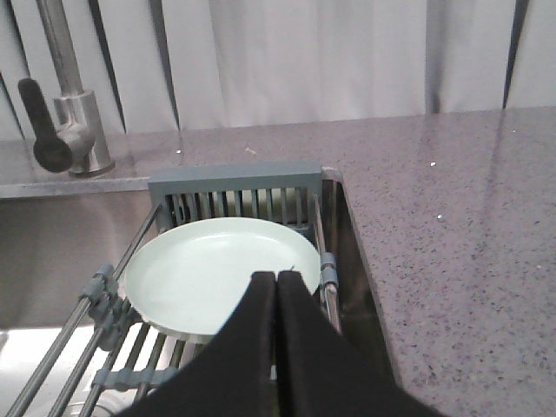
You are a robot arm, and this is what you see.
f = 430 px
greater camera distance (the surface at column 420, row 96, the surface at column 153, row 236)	The surface at column 420, row 96
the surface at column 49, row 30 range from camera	45.4 cm
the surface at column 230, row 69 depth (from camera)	61.1 cm
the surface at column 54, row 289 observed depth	55.4 cm
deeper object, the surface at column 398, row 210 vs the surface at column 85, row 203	The surface at column 85, row 203
